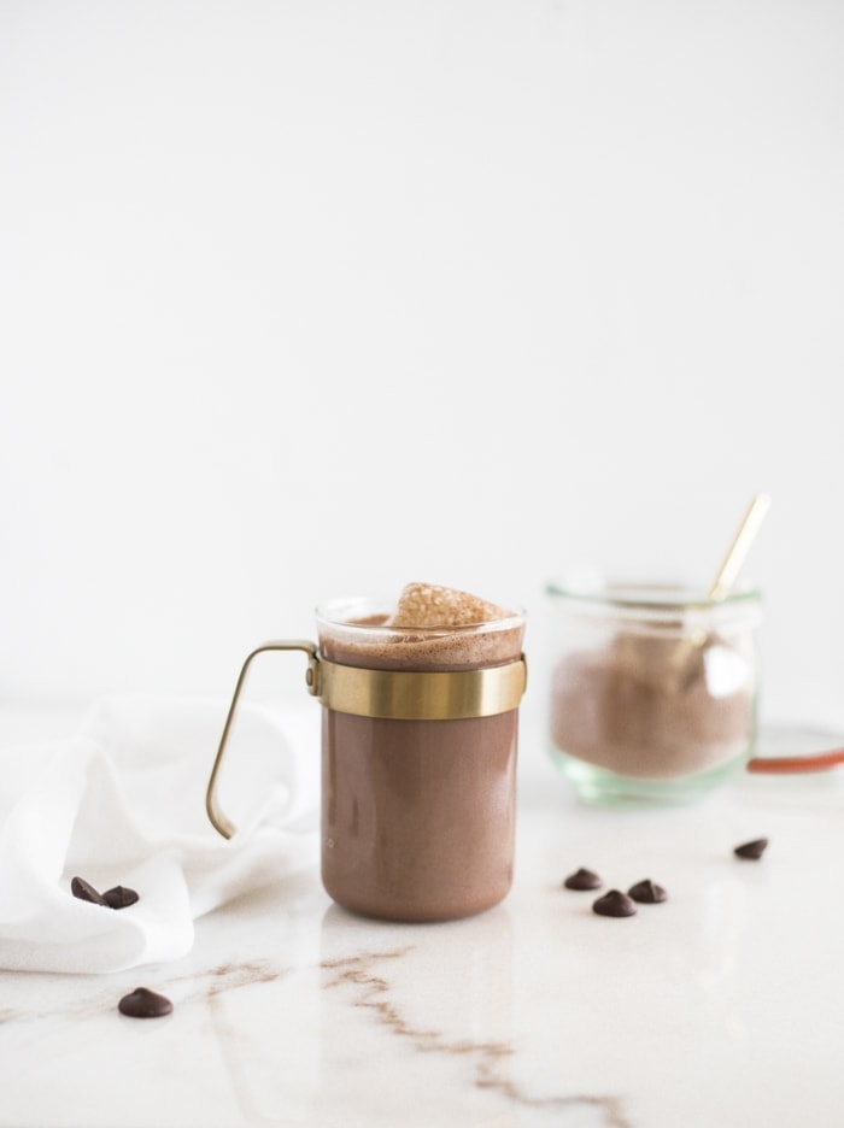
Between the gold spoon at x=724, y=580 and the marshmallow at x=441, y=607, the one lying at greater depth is the gold spoon.
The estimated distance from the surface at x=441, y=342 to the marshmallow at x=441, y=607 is 27.9 cm.
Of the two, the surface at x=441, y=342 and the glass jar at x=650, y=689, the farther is the surface at x=441, y=342.
